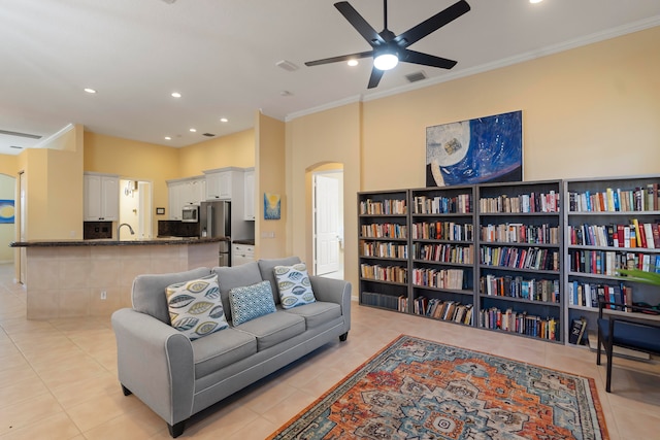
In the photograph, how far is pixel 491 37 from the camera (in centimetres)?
348

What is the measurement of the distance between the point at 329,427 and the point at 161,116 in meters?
6.13

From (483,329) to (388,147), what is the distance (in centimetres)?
291

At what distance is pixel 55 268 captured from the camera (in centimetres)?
423

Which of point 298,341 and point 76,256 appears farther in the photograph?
point 76,256

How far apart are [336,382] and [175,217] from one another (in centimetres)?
679

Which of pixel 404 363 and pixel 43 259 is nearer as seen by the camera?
pixel 404 363

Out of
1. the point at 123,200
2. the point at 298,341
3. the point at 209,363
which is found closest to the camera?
the point at 209,363

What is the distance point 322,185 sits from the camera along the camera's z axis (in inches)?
273

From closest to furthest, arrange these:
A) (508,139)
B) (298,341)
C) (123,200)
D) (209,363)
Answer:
(209,363), (298,341), (508,139), (123,200)

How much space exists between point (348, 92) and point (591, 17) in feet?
9.79

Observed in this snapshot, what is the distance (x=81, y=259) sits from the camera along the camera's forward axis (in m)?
4.29

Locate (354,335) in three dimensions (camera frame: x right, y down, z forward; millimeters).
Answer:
(288, 1372, 3693)

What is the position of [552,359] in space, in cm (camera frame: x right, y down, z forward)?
(221, 138, 309)

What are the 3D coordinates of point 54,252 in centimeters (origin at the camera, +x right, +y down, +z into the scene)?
(-373, 45, 420)

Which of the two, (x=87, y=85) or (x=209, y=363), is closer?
(x=209, y=363)

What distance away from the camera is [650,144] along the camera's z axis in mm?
3234

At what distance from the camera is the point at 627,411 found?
7.42 feet

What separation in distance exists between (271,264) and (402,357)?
5.53 ft

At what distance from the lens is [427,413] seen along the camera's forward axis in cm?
224

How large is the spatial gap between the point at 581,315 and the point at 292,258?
132 inches

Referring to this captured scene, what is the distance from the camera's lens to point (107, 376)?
8.93ft

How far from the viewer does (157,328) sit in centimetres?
209
